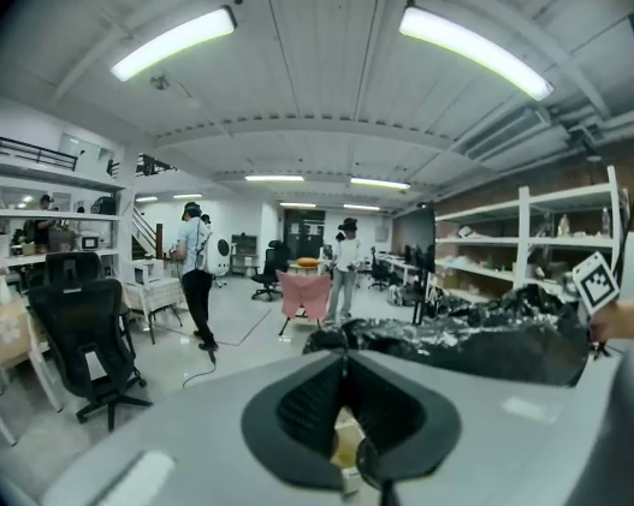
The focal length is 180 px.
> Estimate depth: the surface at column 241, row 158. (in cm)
~356.5 centimetres.
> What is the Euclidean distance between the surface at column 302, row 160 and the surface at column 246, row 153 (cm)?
~115.8 centimetres.
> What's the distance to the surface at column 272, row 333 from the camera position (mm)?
~2240 millimetres.
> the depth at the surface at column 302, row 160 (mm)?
~3663 millimetres.
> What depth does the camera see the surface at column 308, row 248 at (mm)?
~5193 millimetres.
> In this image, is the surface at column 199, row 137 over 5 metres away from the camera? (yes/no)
No.
